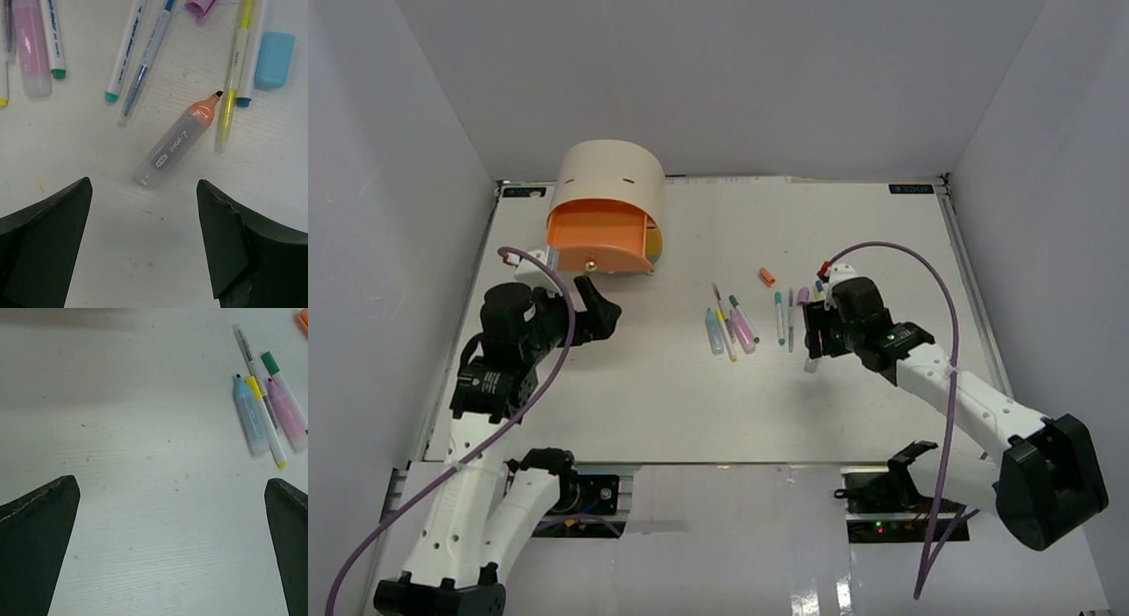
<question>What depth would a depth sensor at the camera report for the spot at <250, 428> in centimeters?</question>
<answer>Roughly 41 cm</answer>
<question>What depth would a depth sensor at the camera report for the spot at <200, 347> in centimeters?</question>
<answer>Roughly 42 cm</answer>
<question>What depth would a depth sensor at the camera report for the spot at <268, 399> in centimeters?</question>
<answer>Roughly 43 cm</answer>
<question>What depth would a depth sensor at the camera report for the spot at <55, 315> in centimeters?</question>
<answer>Roughly 37 cm</answer>
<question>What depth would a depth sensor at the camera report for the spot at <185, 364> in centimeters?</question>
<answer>Roughly 41 cm</answer>
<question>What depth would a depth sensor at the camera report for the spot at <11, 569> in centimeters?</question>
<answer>Roughly 10 cm</answer>
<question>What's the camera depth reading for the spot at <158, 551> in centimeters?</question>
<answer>Roughly 37 cm</answer>
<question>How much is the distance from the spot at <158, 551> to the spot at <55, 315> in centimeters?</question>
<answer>Roughly 27 cm</answer>
